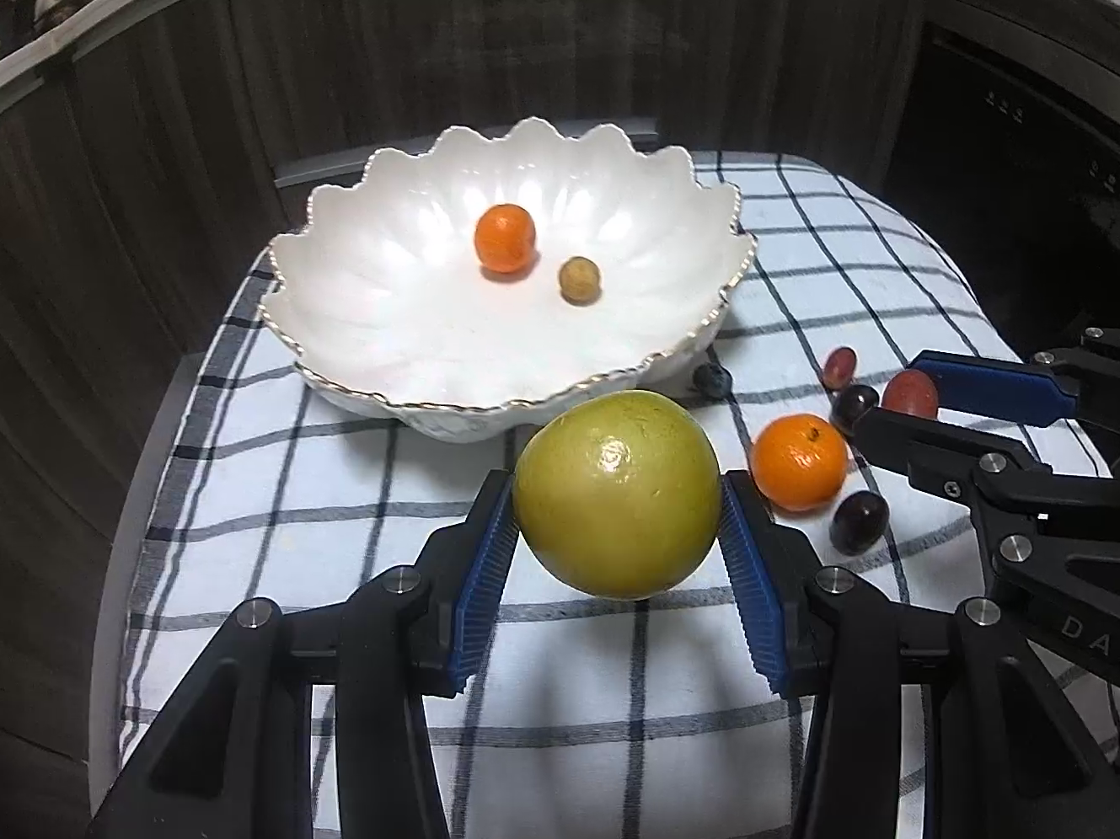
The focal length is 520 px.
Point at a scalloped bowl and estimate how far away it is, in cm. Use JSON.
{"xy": [391, 319], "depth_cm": 30.2}
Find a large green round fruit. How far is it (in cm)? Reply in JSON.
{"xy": [620, 483], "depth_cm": 9.8}
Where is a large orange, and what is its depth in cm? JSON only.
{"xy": [798, 456], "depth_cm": 21.0}
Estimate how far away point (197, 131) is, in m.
0.53
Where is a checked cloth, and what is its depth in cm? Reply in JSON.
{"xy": [615, 734], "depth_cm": 15.3}
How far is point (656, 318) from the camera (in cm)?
30.2
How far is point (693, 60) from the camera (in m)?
0.63
